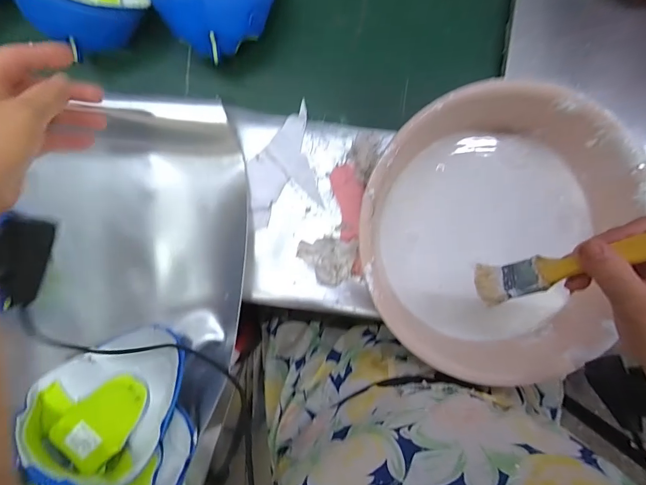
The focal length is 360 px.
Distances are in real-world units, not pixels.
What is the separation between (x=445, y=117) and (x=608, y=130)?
0.163 m

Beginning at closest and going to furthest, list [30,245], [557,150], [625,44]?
[30,245]
[557,150]
[625,44]

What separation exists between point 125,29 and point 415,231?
1.506 ft

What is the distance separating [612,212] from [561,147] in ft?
0.312

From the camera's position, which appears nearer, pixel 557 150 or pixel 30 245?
pixel 30 245

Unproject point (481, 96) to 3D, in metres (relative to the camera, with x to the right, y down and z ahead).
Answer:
(0.160, -0.146, 0.368)

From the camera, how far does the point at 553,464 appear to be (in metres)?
0.245

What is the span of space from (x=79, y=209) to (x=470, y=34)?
1.919 feet

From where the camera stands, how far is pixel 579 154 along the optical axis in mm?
410

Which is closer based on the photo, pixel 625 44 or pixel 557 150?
pixel 557 150

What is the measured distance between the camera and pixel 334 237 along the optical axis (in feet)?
1.617

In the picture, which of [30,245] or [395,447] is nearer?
[395,447]

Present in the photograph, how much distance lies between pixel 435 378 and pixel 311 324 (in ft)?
0.681

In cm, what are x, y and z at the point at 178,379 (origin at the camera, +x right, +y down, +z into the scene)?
(-17.3, 16.5, 43.2)

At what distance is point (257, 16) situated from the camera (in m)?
0.462

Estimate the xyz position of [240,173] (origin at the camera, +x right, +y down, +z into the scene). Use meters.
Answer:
(-0.110, -0.090, 0.492)

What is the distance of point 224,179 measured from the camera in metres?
0.492

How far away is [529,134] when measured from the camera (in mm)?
420

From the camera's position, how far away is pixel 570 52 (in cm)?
48.8

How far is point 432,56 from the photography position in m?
0.516

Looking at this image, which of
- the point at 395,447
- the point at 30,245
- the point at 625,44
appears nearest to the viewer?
the point at 395,447

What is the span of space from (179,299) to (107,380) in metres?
0.130

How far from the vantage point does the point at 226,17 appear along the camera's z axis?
45.4 cm
